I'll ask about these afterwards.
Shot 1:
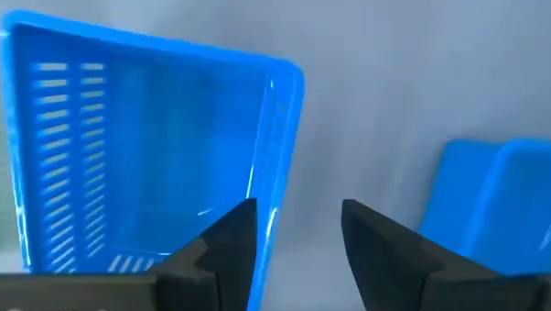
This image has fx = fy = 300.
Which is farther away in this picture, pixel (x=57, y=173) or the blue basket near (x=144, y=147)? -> blue basket near (x=144, y=147)
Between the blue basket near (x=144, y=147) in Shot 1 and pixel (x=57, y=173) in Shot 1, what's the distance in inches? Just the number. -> 1.8
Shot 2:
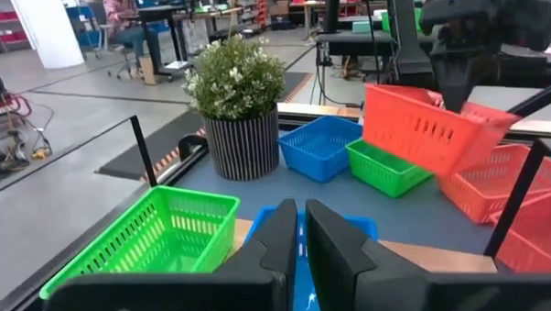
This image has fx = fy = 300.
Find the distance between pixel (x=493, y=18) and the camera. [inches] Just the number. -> 11.7
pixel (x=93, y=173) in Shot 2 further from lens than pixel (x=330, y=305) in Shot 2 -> yes
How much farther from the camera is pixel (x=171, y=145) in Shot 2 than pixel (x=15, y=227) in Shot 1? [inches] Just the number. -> 85.7
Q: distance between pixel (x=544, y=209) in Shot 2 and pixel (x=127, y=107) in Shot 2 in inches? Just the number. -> 137.8
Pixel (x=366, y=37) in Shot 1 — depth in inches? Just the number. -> 6.2
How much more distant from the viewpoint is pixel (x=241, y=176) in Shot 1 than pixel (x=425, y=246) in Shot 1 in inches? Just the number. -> 4.5
